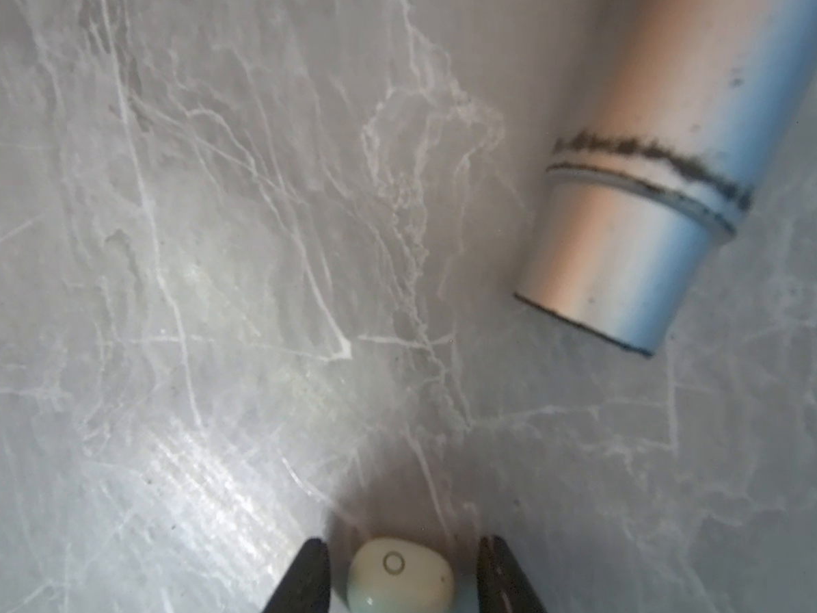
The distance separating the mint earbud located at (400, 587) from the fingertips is 0.6 cm.
